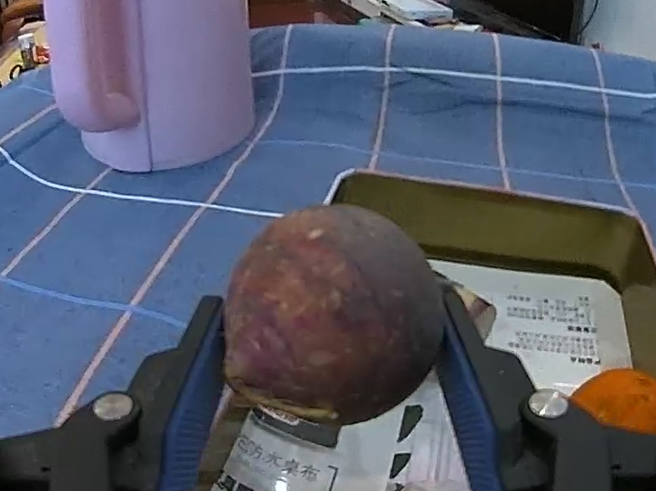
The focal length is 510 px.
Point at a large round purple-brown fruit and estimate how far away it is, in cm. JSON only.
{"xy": [333, 309], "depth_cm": 9.0}
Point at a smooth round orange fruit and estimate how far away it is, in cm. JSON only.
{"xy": [629, 400], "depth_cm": 13.3}
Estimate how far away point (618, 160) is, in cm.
34.1
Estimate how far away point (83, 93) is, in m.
0.245
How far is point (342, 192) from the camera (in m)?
0.239
